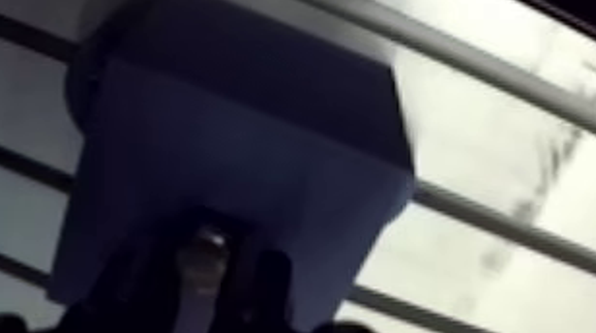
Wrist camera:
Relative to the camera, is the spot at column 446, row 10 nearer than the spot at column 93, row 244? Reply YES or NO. NO.
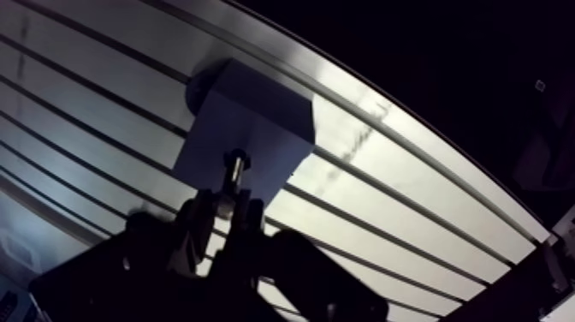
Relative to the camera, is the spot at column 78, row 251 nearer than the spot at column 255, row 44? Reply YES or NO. NO.
